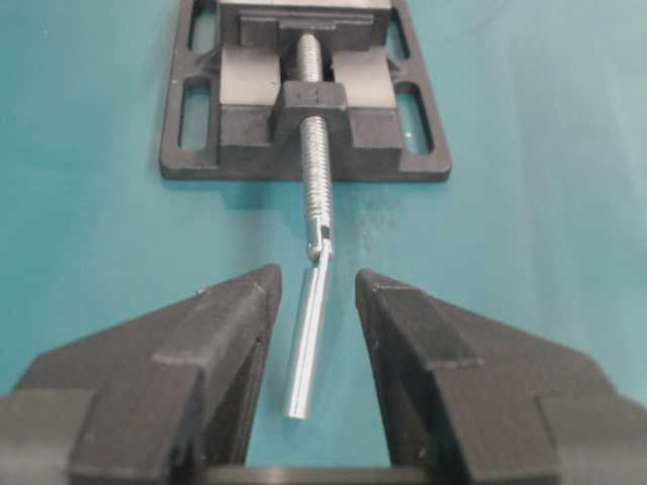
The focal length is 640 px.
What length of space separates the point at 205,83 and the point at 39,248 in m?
0.15

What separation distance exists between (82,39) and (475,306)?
1.026 feet

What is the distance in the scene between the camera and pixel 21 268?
0.31 m

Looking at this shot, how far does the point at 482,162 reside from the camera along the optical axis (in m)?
0.39

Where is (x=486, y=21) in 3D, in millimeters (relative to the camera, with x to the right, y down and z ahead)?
(135, -168, 497)

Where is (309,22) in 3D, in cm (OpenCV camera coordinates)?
(-0.1, -12.9, 38.3)

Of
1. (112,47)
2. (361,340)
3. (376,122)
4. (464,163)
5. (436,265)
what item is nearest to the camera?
(361,340)

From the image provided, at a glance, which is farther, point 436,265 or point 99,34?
point 99,34

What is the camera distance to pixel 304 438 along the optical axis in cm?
27.0

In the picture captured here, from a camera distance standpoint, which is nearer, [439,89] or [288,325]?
[288,325]

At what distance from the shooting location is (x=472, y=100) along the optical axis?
0.43 meters

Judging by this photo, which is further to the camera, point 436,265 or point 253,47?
point 253,47

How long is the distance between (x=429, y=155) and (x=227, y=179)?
0.388 feet

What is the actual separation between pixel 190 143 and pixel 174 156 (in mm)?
23

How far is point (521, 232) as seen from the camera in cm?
35.7

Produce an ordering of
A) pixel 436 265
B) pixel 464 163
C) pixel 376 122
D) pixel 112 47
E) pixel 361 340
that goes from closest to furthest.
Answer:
pixel 361 340, pixel 436 265, pixel 376 122, pixel 464 163, pixel 112 47

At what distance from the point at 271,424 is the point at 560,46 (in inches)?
14.50

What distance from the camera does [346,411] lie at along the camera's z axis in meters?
0.28

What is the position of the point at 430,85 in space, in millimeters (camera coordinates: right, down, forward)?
(78, -101, 423)

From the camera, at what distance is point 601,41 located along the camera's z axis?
0.49 m

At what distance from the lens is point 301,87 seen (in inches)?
13.20

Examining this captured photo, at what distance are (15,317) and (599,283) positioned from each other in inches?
11.46

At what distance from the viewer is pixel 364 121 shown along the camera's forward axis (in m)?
0.36
